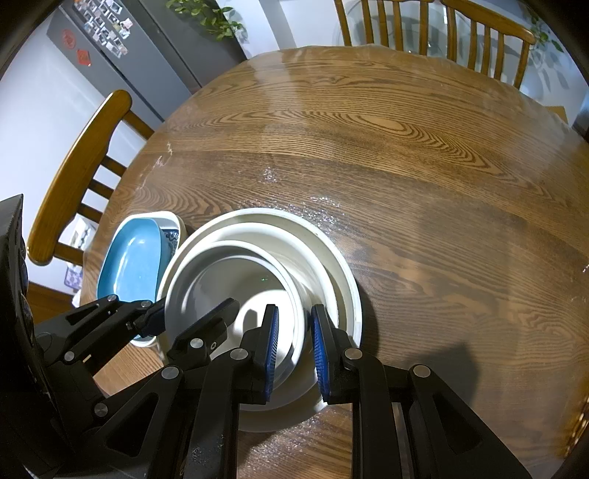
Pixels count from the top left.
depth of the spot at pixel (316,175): 0.21 m
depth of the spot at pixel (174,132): 0.34 m
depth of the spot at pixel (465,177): 0.17 m
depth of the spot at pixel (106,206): 0.34 m
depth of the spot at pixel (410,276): 0.16 m
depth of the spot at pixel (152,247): 0.23 m
